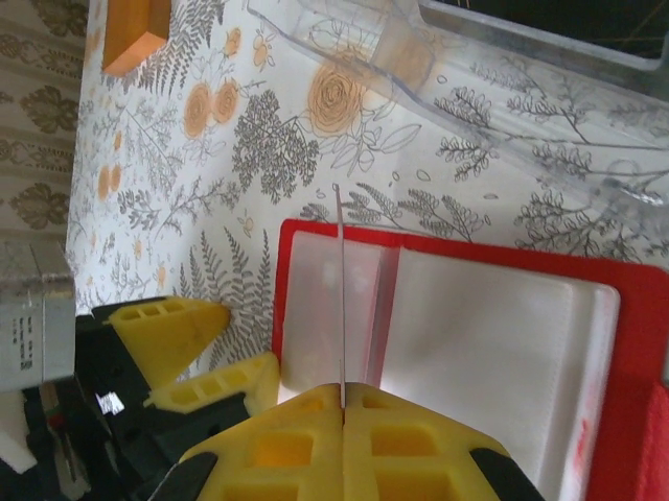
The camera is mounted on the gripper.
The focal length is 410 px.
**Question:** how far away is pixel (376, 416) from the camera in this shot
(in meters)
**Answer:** Approximately 0.074 meters.

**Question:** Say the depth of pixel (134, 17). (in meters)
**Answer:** Pixel (134, 17) sits about 0.355 meters away.

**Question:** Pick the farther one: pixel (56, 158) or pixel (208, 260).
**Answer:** It's pixel (56, 158).

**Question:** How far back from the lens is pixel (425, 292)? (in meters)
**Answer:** Depth: 0.147 meters.

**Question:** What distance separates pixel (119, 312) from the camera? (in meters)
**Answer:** I'd estimate 0.220 meters.

